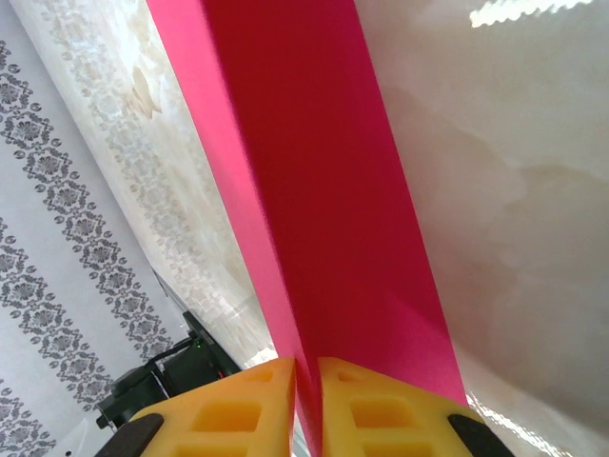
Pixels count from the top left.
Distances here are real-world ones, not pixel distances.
From the spot at pixel (343, 179) to the spot at pixel (306, 346) it is 36 mm.
The spot at pixel (15, 124) is at a depth of 582 mm.
The nearer to the camera, of the spot at pixel (239, 138) and the spot at pixel (72, 75), is the spot at pixel (239, 138).
The distance from the camera to the spot at pixel (67, 266) exceeds that to the spot at pixel (306, 346) by 573 mm.
The direct distance between the spot at pixel (239, 138) and the spot at pixel (576, 305) works out to 64 mm.
From where the picture was taken, the spot at pixel (343, 179) is about 74 mm away.
